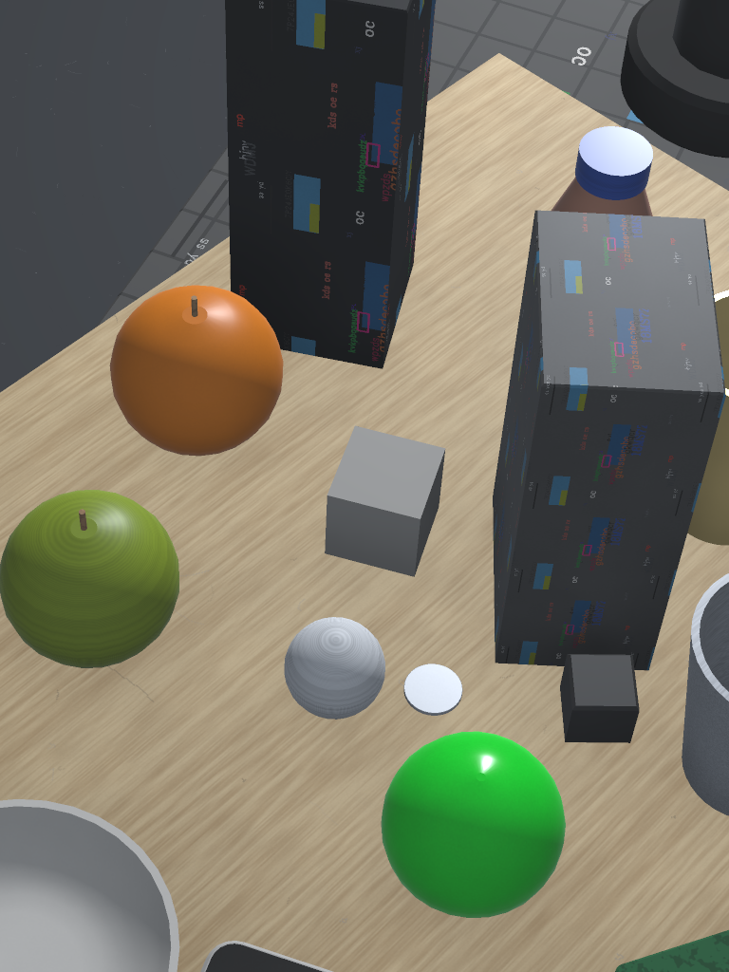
**Question:** If you measured straight from point (259, 349) to point (242, 961) with a ruler, what would you get, in mm? A rough figure will do.
**Answer:** ~258 millimeters

**Question:** Looking at this photo, what's the depth of point (569, 489), in mm? A rough figure will do.
**Answer:** ~690 millimeters

**Question:** i need the depth for the cube at (599, 698)
(Unit: mm) A rough figure will do.
**Answer:** ~739 millimeters

**Question:** Could you figure out which of the coin at (433, 689) and the ball at (473, 825) is farther away?
**Answer:** the coin

**Question:** What depth would a depth sensor at the camera report for point (259, 349), in mm? A rough figure will do.
**Answer:** ~805 millimeters

**Question:** Looking at this photo, what's the depth of point (124, 371), in mm? A rough figure will do.
**Answer:** ~804 millimeters

